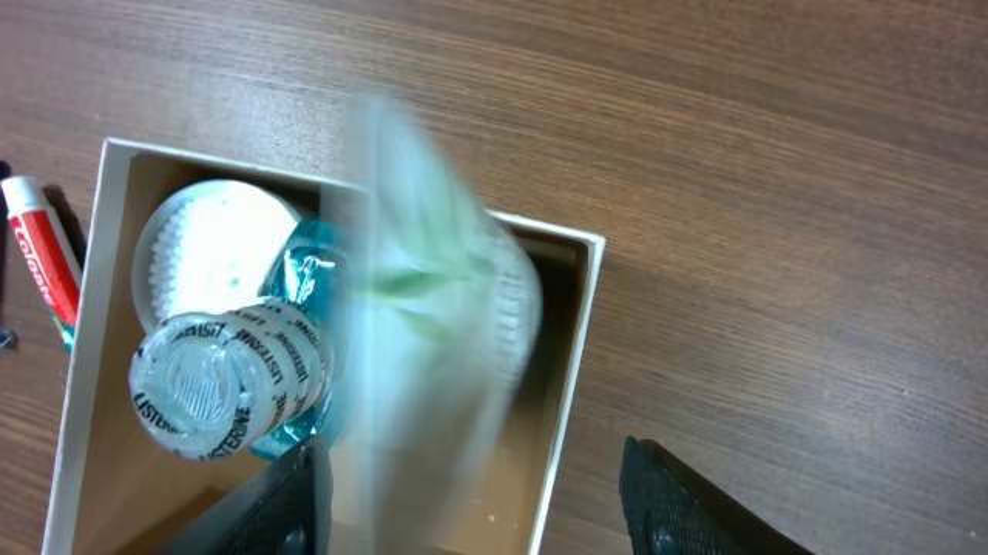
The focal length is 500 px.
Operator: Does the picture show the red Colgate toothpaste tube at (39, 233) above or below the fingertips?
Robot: The red Colgate toothpaste tube at (39, 233) appears above the fingertips in the picture.
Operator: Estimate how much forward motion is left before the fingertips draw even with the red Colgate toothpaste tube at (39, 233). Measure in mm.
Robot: 190 mm more.
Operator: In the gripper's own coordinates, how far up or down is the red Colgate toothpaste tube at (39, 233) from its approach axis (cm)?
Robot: It's 2.3 cm down in the gripper's frame.
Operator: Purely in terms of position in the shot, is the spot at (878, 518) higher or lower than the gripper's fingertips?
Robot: The spot at (878, 518) is lower in the shot.
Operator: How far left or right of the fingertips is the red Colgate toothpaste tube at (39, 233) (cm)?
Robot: I'd say 25.4 cm to the left.
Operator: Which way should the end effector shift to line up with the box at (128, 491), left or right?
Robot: Should be left.
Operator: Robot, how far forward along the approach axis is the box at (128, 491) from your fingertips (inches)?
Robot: I'd say 3.6 in.
